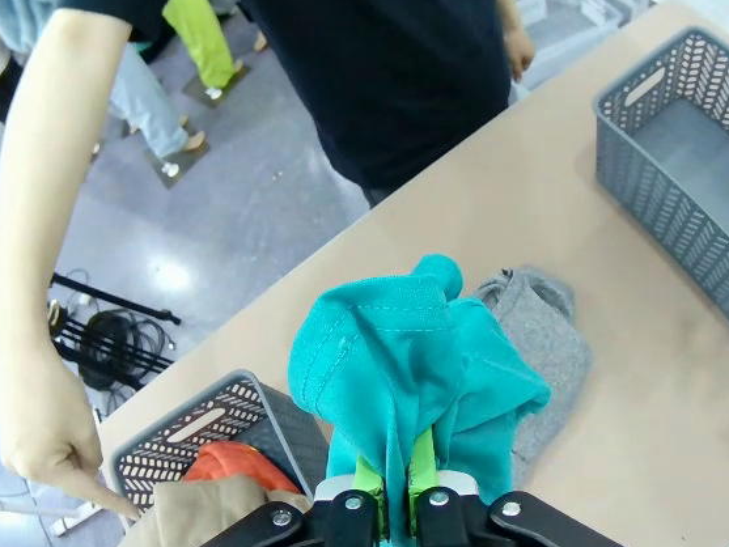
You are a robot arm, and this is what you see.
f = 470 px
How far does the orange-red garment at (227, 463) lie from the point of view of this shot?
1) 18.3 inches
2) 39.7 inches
1
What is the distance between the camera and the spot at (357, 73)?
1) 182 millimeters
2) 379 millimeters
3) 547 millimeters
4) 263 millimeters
3
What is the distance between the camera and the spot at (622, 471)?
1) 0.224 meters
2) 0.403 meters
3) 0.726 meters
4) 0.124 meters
2
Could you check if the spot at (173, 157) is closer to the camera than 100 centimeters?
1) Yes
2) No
2
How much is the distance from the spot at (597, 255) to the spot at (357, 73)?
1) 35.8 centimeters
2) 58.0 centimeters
1
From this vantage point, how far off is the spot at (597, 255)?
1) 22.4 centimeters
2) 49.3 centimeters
2
